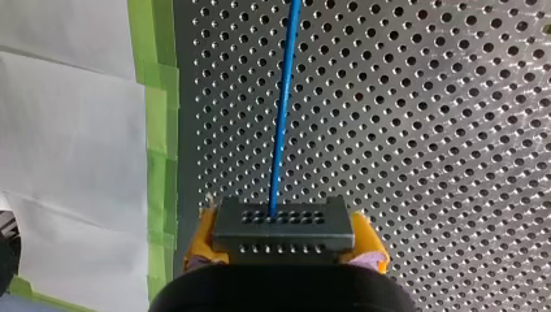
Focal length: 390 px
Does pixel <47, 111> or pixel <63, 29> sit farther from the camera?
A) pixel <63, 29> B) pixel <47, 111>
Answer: B
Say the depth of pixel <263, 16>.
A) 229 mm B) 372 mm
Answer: B
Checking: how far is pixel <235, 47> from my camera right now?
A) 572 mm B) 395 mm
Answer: B
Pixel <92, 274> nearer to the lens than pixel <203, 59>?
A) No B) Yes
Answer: A
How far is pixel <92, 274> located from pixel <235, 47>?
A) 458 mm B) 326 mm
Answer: A
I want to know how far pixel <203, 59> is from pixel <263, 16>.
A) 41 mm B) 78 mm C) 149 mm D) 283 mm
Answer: B
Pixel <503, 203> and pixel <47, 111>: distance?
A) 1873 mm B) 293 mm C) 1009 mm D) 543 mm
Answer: D
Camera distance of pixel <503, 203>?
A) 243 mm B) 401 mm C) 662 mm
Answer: B
